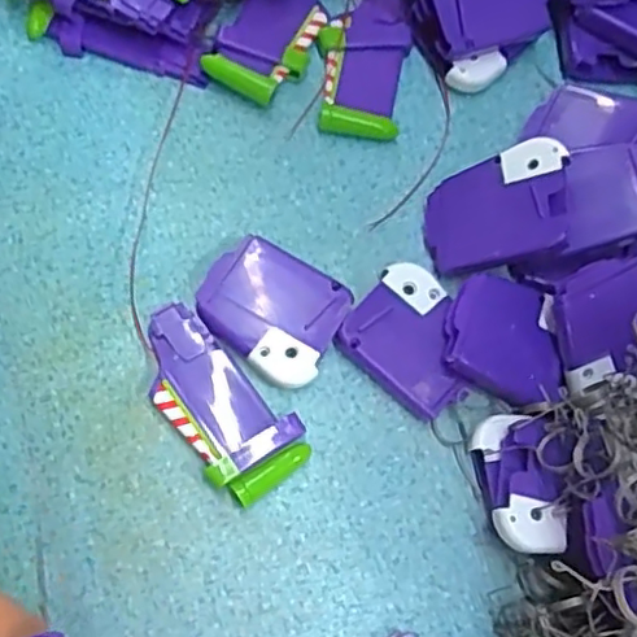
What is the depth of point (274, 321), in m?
0.331
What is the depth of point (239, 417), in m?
0.321
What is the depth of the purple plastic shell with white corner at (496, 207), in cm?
34.0
